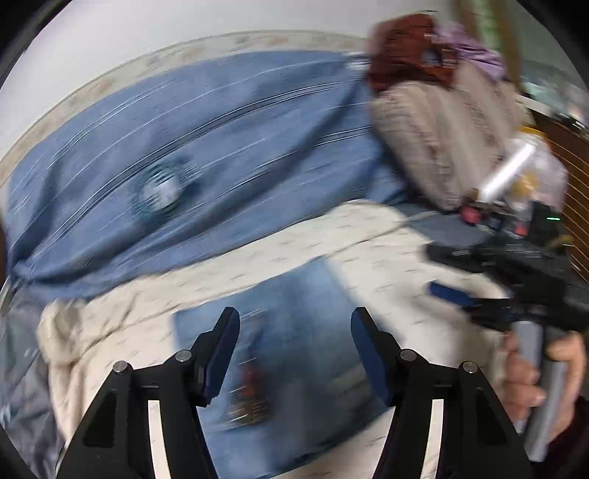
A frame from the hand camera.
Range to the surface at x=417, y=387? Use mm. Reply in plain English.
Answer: From the viewpoint of this photo, the surface at x=417, y=387 is 57mm away.
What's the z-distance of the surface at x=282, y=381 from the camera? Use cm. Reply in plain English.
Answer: The distance between the lens and the surface at x=282, y=381 is 21.0cm.
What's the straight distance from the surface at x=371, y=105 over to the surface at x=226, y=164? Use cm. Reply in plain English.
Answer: The segment joining the surface at x=371, y=105 and the surface at x=226, y=164 has a length of 36.1cm.
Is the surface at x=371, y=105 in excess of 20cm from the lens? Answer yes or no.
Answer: Yes.
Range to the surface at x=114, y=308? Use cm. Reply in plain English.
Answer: From the viewpoint of this photo, the surface at x=114, y=308 is 32.1cm away.
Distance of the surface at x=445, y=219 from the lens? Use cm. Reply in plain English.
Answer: The depth of the surface at x=445, y=219 is 40.6cm.
